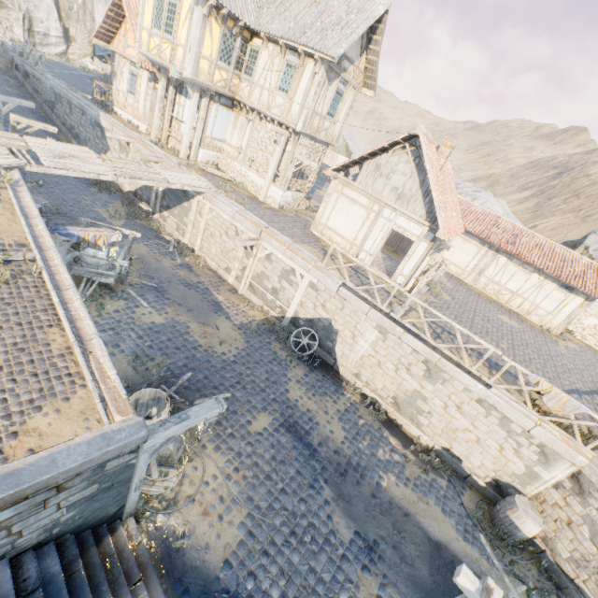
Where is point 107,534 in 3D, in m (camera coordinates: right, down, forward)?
(-3.45, 4.26, 5.40)

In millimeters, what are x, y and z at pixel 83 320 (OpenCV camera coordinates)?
(-3976, 405, 5520)

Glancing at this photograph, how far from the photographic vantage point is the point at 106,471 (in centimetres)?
445

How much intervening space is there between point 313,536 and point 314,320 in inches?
288

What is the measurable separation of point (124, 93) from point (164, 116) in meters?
4.66

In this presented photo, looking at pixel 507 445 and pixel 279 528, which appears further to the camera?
pixel 507 445

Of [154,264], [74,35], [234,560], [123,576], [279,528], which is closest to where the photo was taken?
[123,576]

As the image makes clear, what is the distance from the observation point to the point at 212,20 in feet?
42.7

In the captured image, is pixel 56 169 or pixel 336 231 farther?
pixel 336 231

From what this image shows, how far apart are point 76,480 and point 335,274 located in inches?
378

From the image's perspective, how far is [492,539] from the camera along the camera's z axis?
29.4 feet

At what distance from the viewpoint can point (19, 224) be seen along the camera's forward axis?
23.1ft

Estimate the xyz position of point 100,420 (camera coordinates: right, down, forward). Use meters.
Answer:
(-2.87, 1.76, 4.32)

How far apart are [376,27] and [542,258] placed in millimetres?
15835

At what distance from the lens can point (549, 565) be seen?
8938mm

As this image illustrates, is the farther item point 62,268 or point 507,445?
point 507,445

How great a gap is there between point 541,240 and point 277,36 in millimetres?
19855

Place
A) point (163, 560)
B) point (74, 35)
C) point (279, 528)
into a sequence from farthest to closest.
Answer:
1. point (74, 35)
2. point (279, 528)
3. point (163, 560)

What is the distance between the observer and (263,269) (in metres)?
13.6

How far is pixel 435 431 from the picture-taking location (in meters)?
10.9

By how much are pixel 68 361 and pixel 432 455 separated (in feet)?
37.2

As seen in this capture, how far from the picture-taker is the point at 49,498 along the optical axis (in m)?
3.97

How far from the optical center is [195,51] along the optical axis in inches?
522
